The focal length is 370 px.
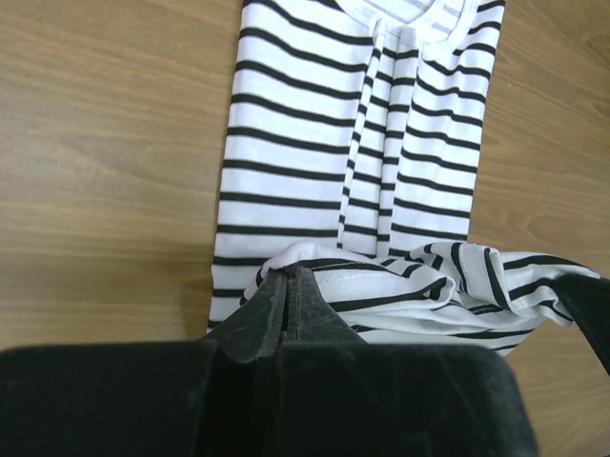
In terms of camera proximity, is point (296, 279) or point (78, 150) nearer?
point (296, 279)

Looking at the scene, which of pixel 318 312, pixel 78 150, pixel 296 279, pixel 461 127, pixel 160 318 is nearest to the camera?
pixel 318 312

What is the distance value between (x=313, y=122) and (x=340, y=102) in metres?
0.026

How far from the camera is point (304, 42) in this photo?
0.757 ft

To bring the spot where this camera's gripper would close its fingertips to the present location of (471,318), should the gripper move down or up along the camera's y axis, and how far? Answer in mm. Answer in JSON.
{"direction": "down", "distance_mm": 27}

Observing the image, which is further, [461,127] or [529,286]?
[461,127]

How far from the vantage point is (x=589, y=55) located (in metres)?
0.386

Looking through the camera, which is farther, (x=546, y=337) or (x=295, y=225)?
(x=546, y=337)

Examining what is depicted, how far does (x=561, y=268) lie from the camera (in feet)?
0.650

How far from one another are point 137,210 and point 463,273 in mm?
173

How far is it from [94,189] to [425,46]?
0.800 feet

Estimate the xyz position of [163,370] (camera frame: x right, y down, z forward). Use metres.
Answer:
(-0.012, 0.012, 0.032)

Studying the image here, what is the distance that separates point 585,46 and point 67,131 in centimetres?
47.4

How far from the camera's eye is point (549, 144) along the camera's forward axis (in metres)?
0.363

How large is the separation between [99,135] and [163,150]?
0.102 feet

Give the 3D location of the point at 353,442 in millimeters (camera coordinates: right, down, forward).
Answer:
(4, 16, 29)

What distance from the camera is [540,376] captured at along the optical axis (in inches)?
14.89

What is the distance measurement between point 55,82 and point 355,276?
0.169 metres

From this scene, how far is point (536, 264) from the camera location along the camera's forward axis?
7.92 inches

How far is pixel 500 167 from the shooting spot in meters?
0.331

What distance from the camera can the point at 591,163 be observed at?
40.0 centimetres

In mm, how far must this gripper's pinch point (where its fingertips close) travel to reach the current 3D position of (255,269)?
77

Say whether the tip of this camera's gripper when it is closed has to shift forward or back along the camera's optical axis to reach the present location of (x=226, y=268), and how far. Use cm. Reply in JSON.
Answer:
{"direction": "forward", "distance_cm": 6.7}

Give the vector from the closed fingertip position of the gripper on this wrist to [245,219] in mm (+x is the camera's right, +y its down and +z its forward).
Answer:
(-30, -25, 69)

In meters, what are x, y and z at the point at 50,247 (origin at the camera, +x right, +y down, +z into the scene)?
(-0.125, 0.006, 0.180)

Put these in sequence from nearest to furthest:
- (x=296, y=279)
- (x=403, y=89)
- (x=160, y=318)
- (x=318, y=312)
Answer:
(x=318, y=312) < (x=296, y=279) < (x=160, y=318) < (x=403, y=89)

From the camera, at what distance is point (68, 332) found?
0.185m
